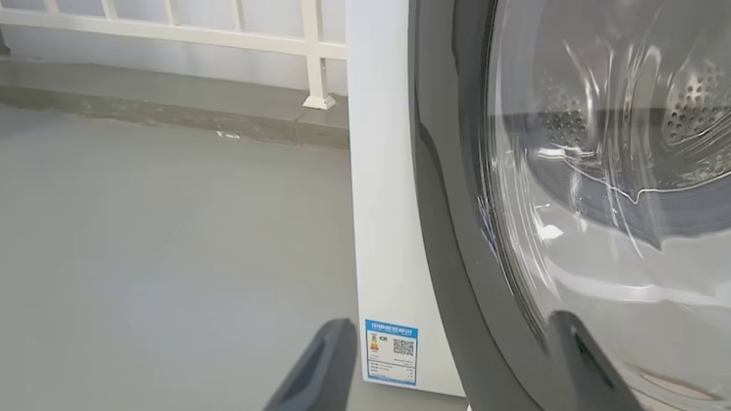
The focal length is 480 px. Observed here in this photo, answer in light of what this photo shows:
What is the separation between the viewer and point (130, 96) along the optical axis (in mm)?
1283

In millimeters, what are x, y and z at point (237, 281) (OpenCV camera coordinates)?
(-200, 124, 824)

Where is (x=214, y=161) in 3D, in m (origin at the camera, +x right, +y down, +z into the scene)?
(-0.335, -0.096, 1.196)

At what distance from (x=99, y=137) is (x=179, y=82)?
23.0cm

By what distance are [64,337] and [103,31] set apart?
83.3 centimetres

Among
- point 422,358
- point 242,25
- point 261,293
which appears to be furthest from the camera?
point 242,25

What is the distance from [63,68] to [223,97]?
1.584 feet

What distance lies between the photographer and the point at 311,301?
0.775 metres

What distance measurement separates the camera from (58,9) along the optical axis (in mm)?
1276

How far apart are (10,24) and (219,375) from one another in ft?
3.725

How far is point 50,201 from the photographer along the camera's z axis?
1.040 meters

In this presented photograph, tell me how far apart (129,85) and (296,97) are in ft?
1.361

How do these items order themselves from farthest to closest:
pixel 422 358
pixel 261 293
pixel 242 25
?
pixel 242 25, pixel 261 293, pixel 422 358

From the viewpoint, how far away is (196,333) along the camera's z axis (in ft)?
2.385

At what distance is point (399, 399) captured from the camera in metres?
0.610

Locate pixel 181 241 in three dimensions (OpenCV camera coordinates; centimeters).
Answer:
(-31.6, 6.7, 91.9)

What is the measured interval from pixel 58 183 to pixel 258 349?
66.3 centimetres

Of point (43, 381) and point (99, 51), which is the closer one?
point (43, 381)

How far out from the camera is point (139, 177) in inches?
44.40

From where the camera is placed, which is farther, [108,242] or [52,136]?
[52,136]

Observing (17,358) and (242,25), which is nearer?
(17,358)

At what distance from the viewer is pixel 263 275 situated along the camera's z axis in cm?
83.6

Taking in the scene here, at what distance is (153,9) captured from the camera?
1.229 m
